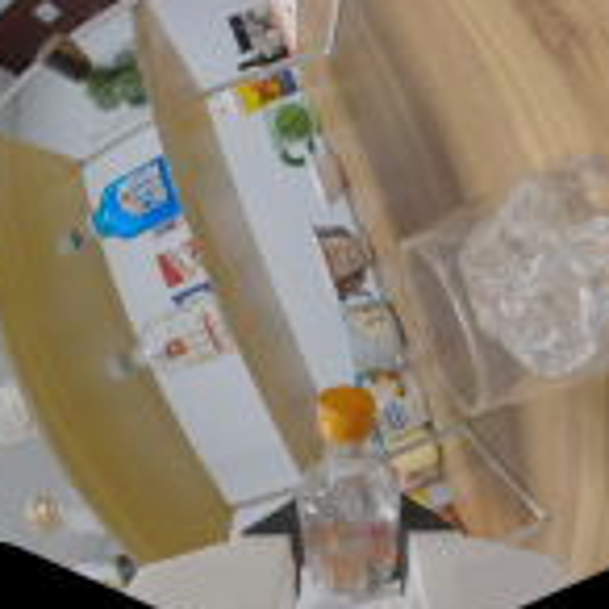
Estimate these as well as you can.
Give the 3D distance separating point (531, 310) and the shelf rack at (210, 218). 157 mm.
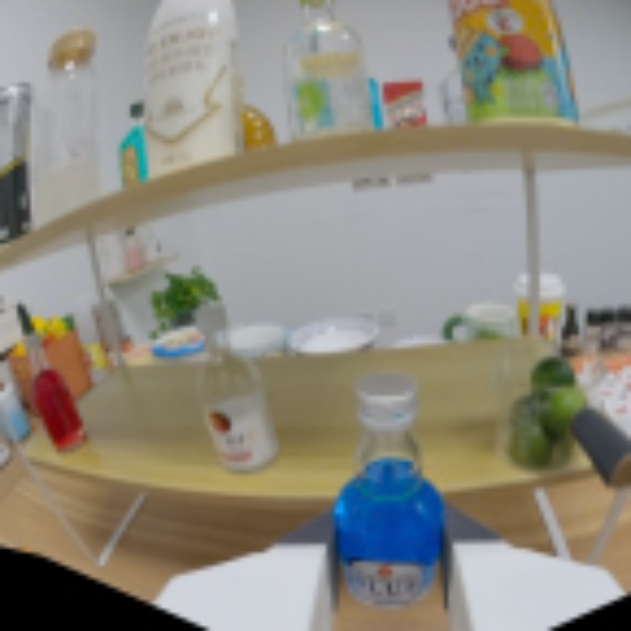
Give the 3D distance separating the red-labelled bottle at (237, 411) and the white bottle at (193, 63). 180 mm.
